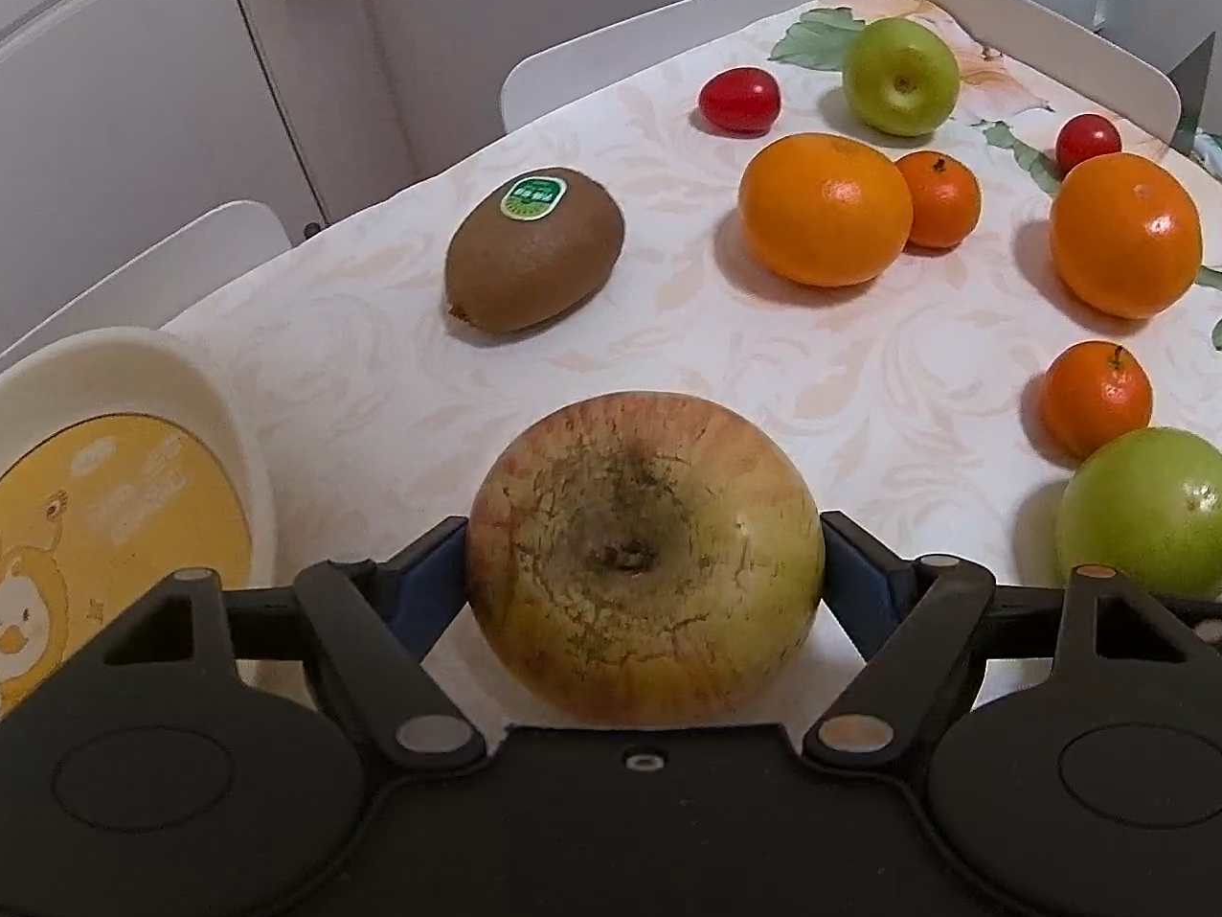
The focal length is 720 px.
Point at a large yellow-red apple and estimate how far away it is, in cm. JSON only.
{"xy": [646, 561], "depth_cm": 11.5}
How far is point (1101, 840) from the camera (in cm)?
3.9
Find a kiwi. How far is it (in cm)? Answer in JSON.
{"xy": [536, 251], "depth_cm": 20.1}
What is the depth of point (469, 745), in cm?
5.9
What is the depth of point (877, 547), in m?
0.117
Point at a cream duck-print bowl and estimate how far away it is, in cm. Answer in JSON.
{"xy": [81, 517], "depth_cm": 17.2}
